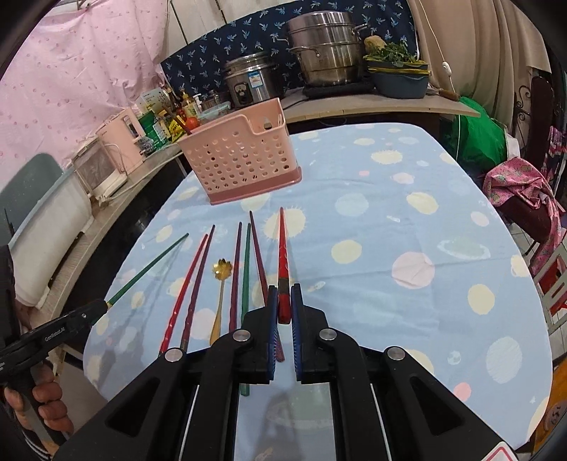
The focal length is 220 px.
Given pixel (351, 131) and pixel (351, 67), return the one closer to the camera.
Answer:
pixel (351, 131)
camera to pixel (182, 110) distance pls
Answer:
94.9 cm
How far away from the viewer does pixel (393, 175) sit?
Answer:
31.4 cm
From the camera's point of view, is pixel (376, 291) more than 40 cm away? Yes or no?
Answer:
no
What's the depth to pixel (366, 363)?
Answer:
6.3 cm
